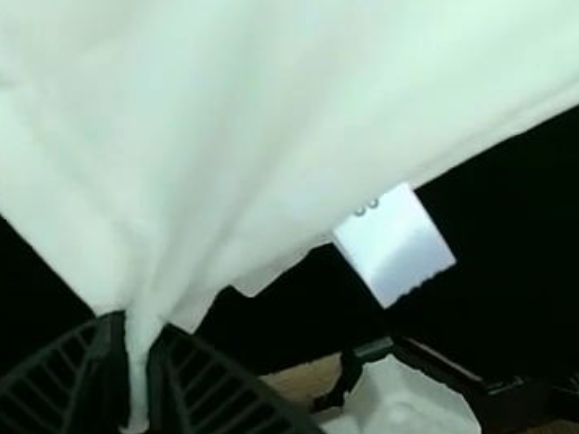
* **depth at point column 39, row 403 (inches):** 4.0
* **sensor-to-point column 415, row 399 distance (inches):** 8.4
* **depth of point column 78, row 127 (inches):** 5.7
* **point column 235, row 306 to point column 39, row 403 straight line (inches):** 4.1
* **foreground pick, point column 330, row 334 vs point column 111, row 88:** point column 111, row 88
* **3D distance between point column 574, row 247 and point column 111, row 88 (inches):** 5.9
